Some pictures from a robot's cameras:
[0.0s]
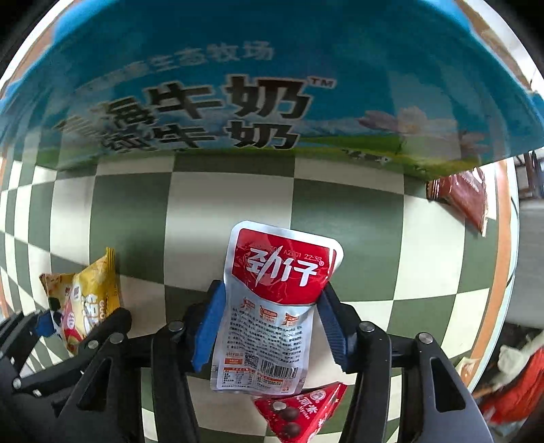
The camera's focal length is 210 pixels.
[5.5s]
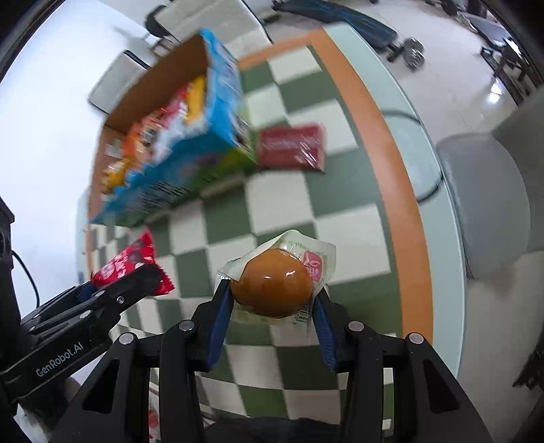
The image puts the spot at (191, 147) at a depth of 196 millimetres.
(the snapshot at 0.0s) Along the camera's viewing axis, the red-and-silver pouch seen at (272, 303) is 94 millimetres out.
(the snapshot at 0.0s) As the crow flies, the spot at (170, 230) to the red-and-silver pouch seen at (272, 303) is 63 millimetres.
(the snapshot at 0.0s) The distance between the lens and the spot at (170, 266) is 100 millimetres.
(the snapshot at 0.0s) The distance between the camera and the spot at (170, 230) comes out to 99 millimetres.
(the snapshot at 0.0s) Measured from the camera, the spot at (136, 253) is 100 millimetres away.
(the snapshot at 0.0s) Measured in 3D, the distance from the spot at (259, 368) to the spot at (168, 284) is 68 millimetres.
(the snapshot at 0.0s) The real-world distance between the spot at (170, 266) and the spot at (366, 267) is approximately 103 millimetres.
